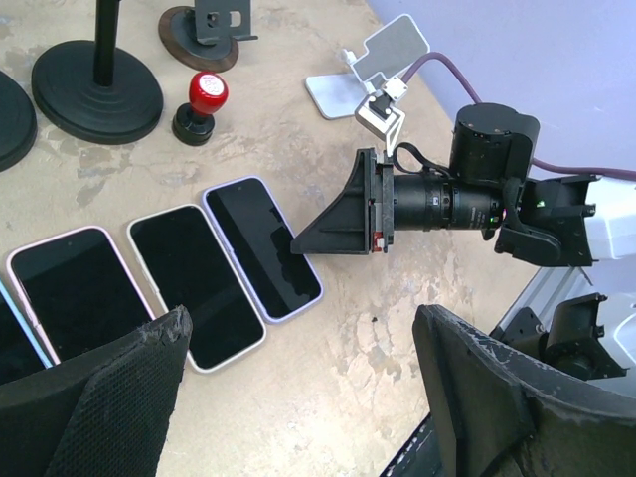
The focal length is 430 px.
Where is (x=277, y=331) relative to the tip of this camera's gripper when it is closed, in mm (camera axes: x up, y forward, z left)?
(-65, 272, 37)

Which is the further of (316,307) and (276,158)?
(276,158)

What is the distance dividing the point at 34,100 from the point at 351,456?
0.441m

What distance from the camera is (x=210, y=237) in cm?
41.1

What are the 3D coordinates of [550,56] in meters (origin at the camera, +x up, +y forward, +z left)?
(0.272, 0.623, -0.347)

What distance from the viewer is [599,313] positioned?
1.432ft

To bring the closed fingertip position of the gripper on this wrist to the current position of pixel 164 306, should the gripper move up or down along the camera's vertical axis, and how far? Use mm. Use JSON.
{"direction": "down", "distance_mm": 32}

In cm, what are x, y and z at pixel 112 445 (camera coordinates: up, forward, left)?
(-4.6, 9.6, 4.6)

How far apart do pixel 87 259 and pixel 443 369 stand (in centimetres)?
31.6

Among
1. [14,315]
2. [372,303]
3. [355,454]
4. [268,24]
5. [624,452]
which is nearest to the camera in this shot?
[624,452]

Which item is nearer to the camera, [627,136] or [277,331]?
[277,331]

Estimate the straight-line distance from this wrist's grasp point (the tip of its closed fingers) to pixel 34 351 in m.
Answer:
0.263

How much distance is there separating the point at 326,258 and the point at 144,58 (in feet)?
0.965

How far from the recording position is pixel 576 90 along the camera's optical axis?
0.617 metres

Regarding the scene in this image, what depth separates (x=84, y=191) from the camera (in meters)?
0.383

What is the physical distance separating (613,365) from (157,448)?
1.520 ft

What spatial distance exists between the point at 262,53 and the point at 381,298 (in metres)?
0.350

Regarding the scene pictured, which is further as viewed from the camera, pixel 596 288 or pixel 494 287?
pixel 596 288

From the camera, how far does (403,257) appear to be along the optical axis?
21.34 inches

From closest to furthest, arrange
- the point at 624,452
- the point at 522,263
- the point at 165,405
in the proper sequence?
1. the point at 624,452
2. the point at 165,405
3. the point at 522,263

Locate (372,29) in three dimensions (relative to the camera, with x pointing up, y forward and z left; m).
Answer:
(0.349, 0.711, -0.091)

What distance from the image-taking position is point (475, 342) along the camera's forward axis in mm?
107

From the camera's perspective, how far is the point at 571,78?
0.614 metres

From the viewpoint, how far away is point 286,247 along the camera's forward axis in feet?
1.477

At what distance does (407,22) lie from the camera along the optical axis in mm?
534

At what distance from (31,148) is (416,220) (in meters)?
0.349

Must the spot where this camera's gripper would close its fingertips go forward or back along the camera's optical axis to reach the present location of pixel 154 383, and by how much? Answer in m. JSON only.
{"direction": "back", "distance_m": 0.030}
